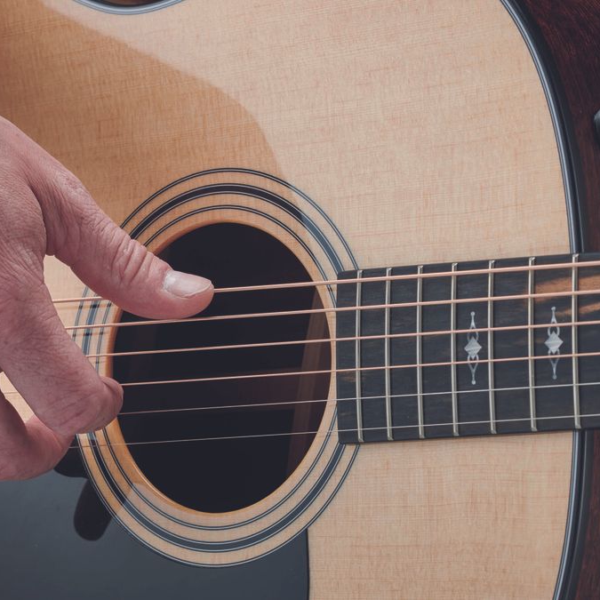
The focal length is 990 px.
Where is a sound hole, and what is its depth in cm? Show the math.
Pixel: (228, 398)
Opposite edges: (197, 509), (258, 229)
Size in pixels = √((258 - 197)² + (509 - 229)²) = 287 px
Actual size ≈ 10.9 cm
Depth = focal length · actual size / size in pixels = 990 · 10.9 / 287 = 37.6 cm
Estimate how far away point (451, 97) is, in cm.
32.5
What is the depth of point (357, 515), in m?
0.330
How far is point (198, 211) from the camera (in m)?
0.363
